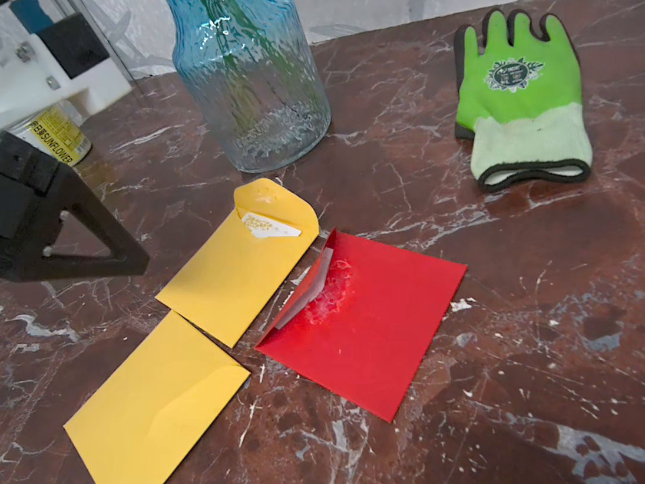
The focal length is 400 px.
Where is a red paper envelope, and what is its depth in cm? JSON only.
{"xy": [353, 328], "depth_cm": 26.3}
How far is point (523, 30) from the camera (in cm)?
37.2
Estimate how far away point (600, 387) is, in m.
0.198
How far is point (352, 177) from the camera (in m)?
0.363
